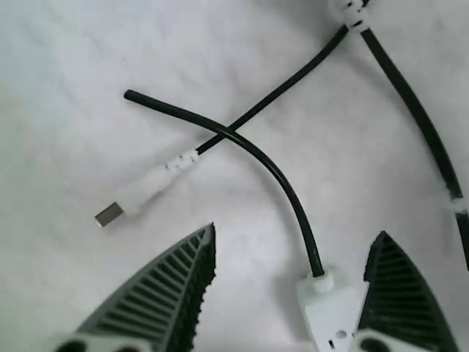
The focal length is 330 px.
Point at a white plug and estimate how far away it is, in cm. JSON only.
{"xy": [135, 193], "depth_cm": 14.2}
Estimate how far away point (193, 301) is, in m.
0.095
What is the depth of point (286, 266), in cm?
17.2
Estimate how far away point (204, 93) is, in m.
0.144
